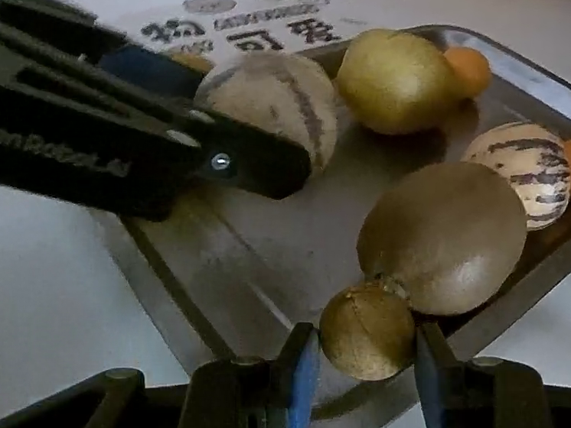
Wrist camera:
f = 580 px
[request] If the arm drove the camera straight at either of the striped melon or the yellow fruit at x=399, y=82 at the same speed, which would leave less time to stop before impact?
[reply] The striped melon.
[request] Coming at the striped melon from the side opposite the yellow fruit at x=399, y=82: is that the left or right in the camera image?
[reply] Left.
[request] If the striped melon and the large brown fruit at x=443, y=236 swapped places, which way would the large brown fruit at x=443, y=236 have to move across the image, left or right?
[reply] Left.
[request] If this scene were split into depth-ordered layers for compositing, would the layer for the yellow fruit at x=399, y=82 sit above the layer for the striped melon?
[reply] No.
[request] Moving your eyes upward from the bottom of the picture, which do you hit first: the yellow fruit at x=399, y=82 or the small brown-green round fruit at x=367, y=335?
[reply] The small brown-green round fruit.
